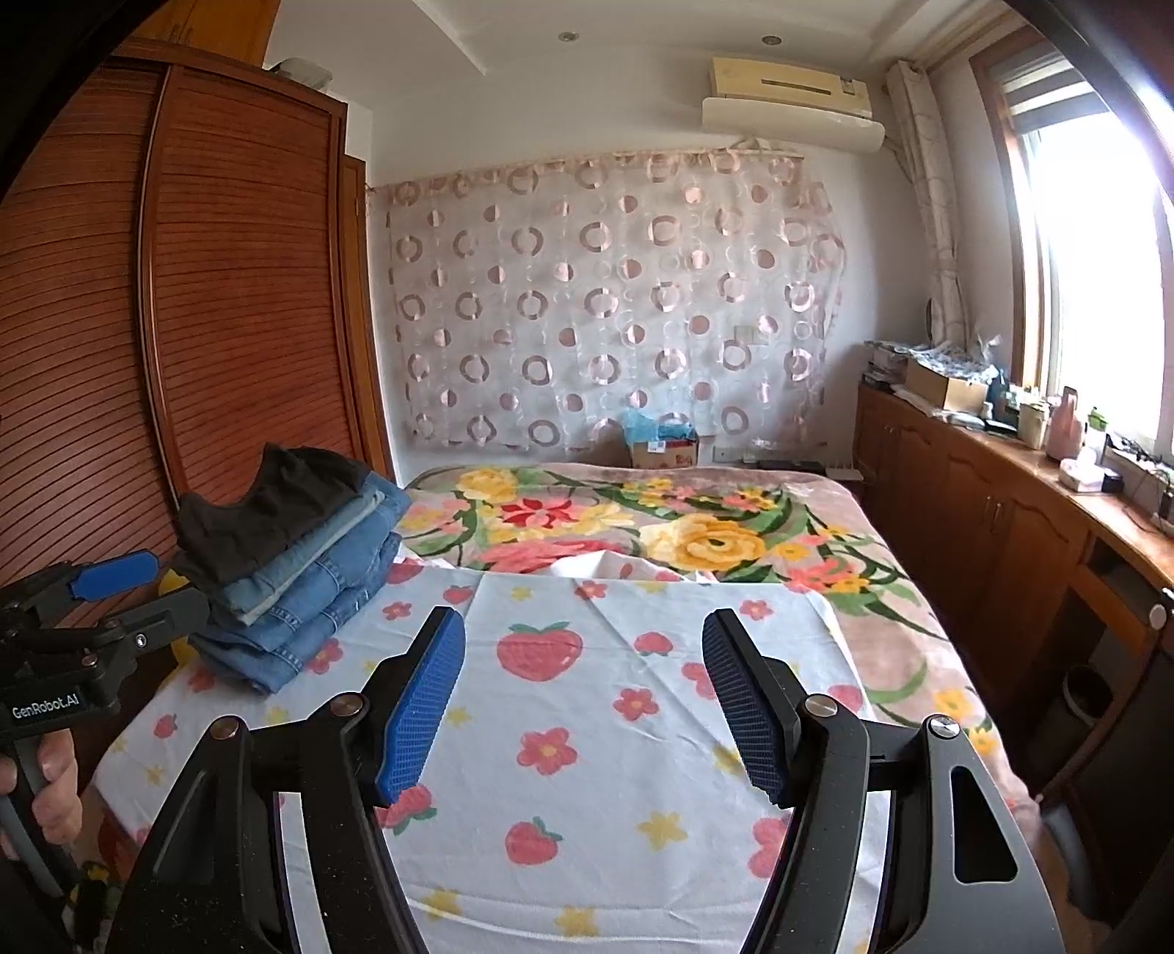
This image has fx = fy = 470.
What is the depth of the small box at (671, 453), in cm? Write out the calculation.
Real span ≈ 28.2 cm
Opposite edges: (631, 456), (697, 452)
Span in pixels = √((697 − 631)² + (456 − 452)²) = 66 px
Distance = focal length × real span ÷ span in pixels = 470 × 28.2 ÷ 66 = 200.8 cm
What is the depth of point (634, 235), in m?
1.785
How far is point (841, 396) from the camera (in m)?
1.885
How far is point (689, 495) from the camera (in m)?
1.348
